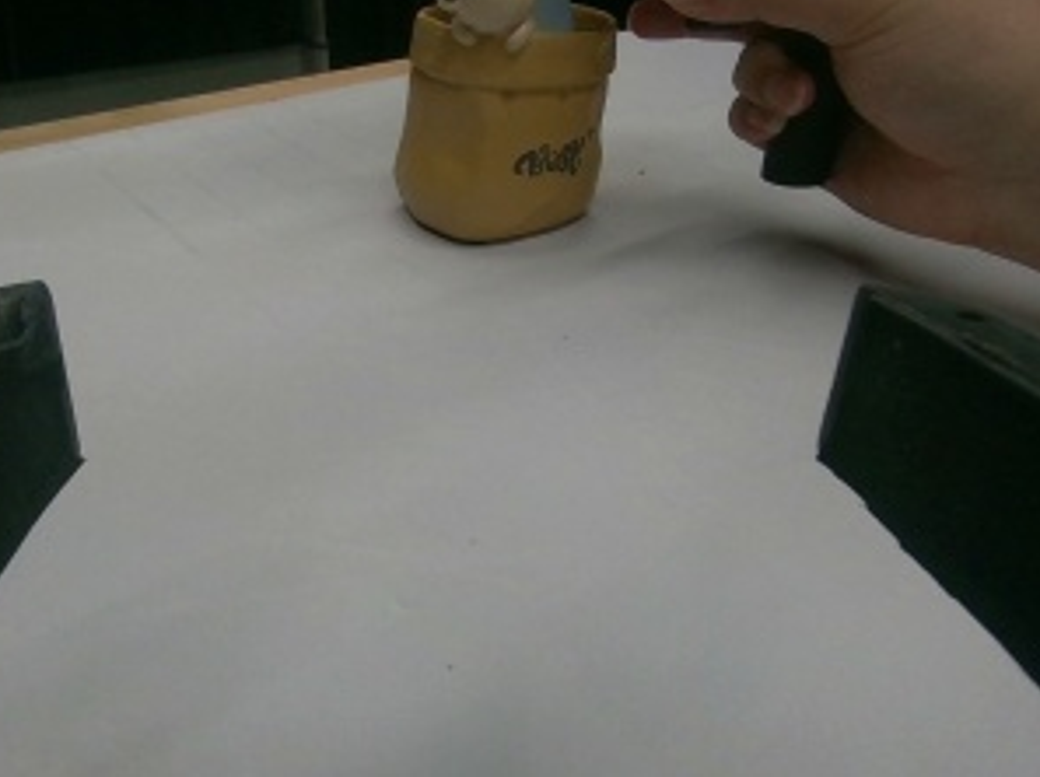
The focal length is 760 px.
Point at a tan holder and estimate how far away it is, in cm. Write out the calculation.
Position in the image: (498, 141)
Endpoints: (404, 124), (600, 124)
Size in pixels = 600 - 404 = 196 px
Actual size ≈ 7.5 cm
Distance = focal length × actual size / size in pixels = 760 × 7.5 / 196 = 29.1 cm
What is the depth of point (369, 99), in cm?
46.1
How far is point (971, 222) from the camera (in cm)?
25.5
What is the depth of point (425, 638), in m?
0.156
